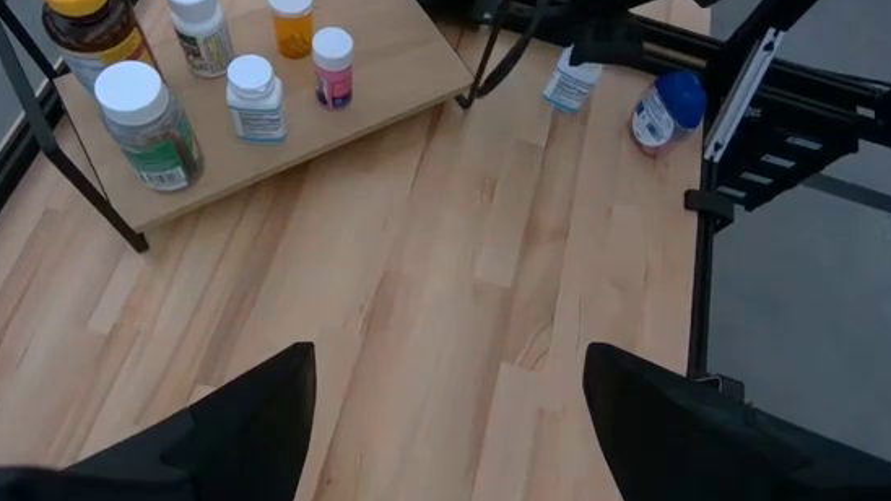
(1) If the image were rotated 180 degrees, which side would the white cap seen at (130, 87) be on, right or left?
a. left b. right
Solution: b
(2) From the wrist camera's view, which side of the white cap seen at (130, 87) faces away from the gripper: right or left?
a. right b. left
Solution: b
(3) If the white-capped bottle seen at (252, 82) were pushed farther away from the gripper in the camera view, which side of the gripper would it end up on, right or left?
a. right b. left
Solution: b
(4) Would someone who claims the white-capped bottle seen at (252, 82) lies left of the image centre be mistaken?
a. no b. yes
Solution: a
